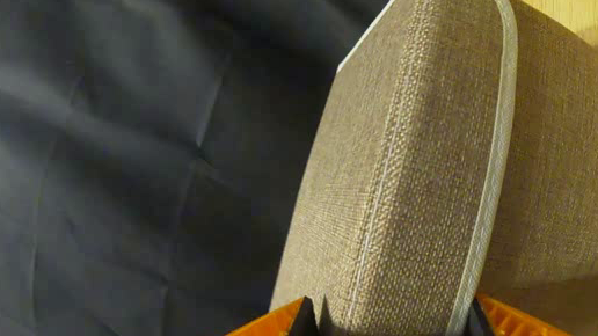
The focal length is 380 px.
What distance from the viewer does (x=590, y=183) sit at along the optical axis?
6.30 inches

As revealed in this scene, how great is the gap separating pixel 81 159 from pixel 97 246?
0.259 metres

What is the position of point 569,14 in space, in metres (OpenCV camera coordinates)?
(0.252, -0.172, 0.269)

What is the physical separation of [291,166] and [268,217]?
0.491 ft

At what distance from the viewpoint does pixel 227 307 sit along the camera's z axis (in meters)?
0.910

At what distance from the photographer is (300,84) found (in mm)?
906

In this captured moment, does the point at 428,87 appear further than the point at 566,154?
No

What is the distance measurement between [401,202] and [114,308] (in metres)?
1.065

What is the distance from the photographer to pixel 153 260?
904 millimetres

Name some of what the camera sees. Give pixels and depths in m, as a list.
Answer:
- storage box [577, 180]: 0.158 m
- woven fabric lid [405, 180]: 0.130 m

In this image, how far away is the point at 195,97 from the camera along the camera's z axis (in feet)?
2.938

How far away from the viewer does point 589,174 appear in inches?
6.30

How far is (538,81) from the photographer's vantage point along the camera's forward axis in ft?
0.504

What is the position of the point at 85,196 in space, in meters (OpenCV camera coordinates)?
(-0.582, 0.092, 0.904)

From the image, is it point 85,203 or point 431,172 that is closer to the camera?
point 431,172

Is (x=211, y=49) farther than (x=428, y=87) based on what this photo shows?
Yes

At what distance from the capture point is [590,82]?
0.534ft

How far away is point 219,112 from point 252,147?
0.408ft
